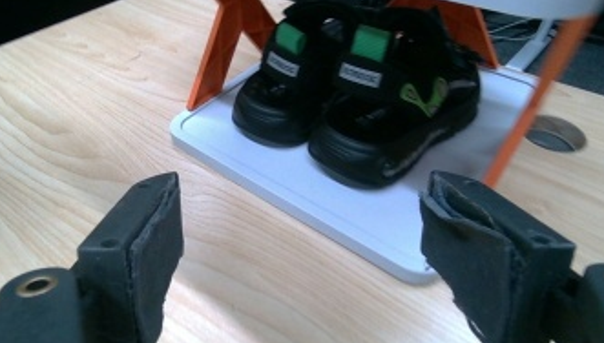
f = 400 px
### Which one's further back, the spot at (28, 181) or the spot at (104, 95)?
The spot at (104, 95), I'd say.

### Report the depth value at the spot at (68, 243). Give it in cm.
About 25.5 cm from the camera.

### For this image, determine the depth of the spot at (391, 31). Give it in cm.
Roughly 24.2 cm from the viewpoint.

